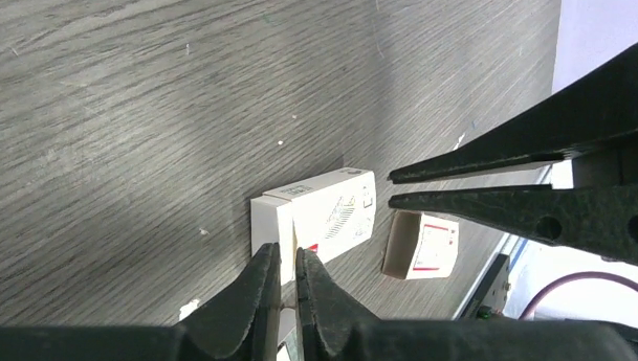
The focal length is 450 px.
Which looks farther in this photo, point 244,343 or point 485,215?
point 485,215

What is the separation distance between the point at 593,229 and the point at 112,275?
0.453 ft

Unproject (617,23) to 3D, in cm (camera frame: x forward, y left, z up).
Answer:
(50.2, -31.5, 16.6)

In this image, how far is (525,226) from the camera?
0.521 feet

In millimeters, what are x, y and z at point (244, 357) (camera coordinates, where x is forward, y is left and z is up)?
(58, 10, -23)

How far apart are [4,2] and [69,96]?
0.022m

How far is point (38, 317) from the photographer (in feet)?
0.342

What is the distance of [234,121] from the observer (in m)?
0.146

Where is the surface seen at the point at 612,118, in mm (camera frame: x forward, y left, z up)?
(129, -81, 17)

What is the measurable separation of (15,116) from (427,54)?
8.28 inches

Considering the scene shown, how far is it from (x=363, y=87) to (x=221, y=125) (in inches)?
3.33

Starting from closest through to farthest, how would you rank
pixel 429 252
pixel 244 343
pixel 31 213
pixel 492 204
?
1. pixel 244 343
2. pixel 31 213
3. pixel 492 204
4. pixel 429 252

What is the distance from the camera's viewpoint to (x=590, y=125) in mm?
137

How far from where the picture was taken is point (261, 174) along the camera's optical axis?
16.1 cm

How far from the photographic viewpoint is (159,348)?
0.032 m

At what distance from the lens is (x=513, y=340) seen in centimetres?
3.4

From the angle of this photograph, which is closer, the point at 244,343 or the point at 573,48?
the point at 244,343

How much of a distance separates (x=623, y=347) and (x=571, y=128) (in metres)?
0.124

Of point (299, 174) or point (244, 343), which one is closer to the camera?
point (244, 343)

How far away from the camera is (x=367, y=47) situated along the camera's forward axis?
20.3cm

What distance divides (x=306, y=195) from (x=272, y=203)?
0.50 inches

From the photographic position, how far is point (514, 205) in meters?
0.162

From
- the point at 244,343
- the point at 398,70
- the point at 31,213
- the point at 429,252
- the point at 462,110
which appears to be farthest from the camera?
the point at 462,110
